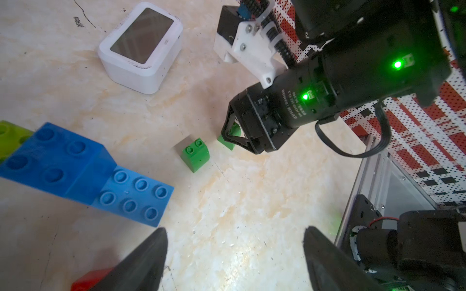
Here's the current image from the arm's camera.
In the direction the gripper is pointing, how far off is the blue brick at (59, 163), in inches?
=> 0.5 inches
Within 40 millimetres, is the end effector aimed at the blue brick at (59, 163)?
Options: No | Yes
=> No
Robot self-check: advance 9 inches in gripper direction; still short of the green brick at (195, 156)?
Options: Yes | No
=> No
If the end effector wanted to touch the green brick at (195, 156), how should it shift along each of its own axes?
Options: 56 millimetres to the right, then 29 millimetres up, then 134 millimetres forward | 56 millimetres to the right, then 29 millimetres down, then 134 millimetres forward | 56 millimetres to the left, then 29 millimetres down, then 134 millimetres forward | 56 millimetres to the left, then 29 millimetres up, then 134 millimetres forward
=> 56 millimetres to the left, then 29 millimetres down, then 134 millimetres forward
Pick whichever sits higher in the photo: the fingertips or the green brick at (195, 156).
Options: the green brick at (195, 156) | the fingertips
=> the green brick at (195, 156)
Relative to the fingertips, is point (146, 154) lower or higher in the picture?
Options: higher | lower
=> higher
